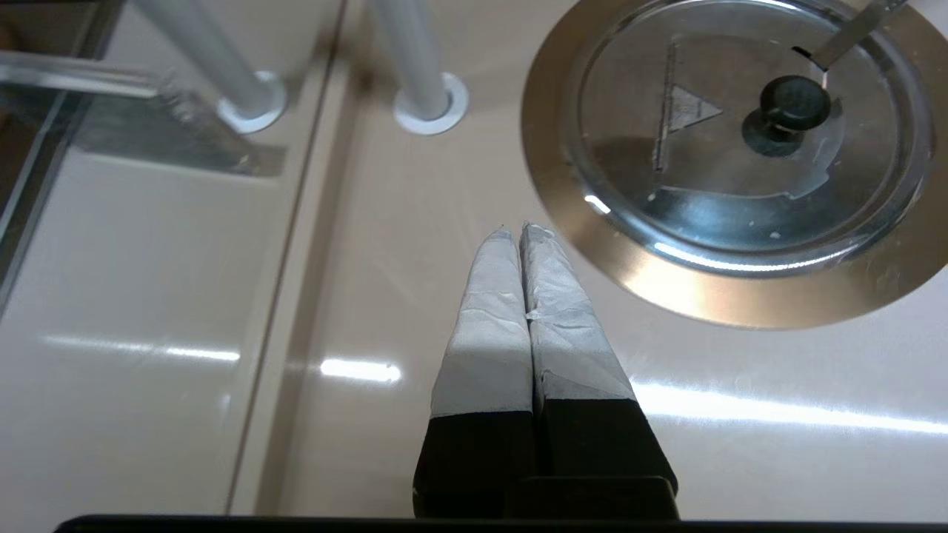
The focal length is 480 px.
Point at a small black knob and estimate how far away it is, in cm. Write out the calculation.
Pixel: (795, 109)
Opposite edges: (761, 93), (803, 133)
Size in the image = √((803 - 761)² + (133 - 93)²) = 58 px
Real size ≈ 3.8 cm
Distance from the camera = focal length · real size / size in the image = 480 · 3.8 / 58 = 31.4 cm
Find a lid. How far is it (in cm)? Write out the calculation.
Pixel: (745, 206)
Opposite edges: (563, 138), (930, 138)
Size in the image = 930 - 563 = 367 px
Real size ≈ 24.2 cm
Distance from the camera = focal length · real size / size in the image = 480 · 24.2 / 367 = 31.7 cm
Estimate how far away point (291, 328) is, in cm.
31.0
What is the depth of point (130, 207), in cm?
38.3
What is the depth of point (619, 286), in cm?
31.8
